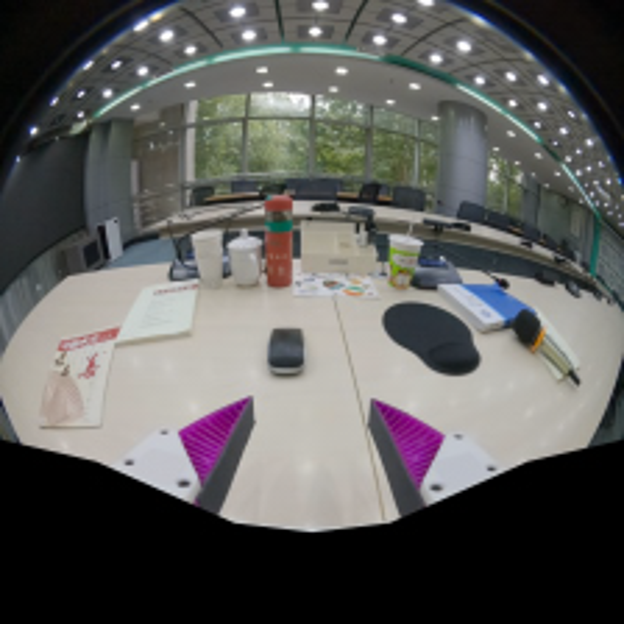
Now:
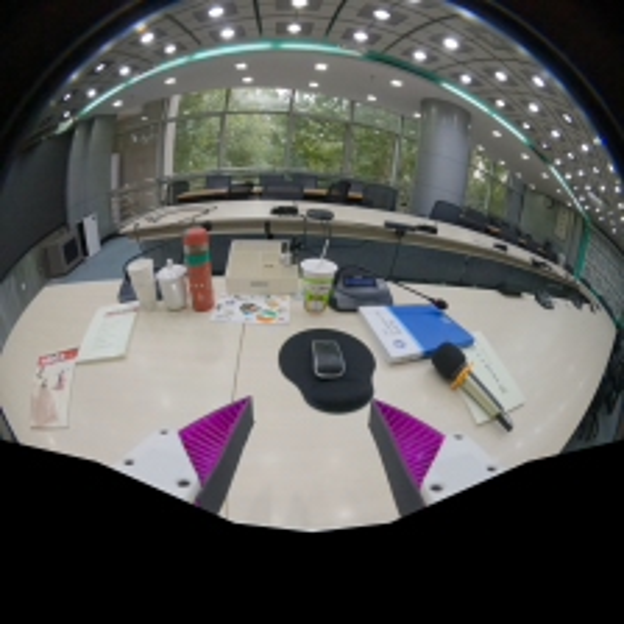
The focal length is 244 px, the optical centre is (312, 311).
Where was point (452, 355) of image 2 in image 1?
[530, 321]
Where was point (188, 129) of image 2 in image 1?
[205, 137]
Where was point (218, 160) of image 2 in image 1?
[240, 166]
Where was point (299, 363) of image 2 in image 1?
[408, 330]
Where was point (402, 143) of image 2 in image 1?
[421, 147]
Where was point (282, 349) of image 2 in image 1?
[385, 319]
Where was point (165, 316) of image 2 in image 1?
[235, 292]
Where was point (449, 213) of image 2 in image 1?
[475, 213]
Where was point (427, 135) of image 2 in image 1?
[447, 137]
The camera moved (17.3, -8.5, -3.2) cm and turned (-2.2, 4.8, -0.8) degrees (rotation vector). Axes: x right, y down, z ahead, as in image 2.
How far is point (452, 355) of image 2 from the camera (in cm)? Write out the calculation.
Same point in image 1: (530, 321)
Lens distortion: too large to triangulate
Depth ≈ 45.9 cm
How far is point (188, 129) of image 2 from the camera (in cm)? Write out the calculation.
Same point in image 1: (205, 137)
Lens distortion: too large to triangulate
Depth ≈ 352.9 cm
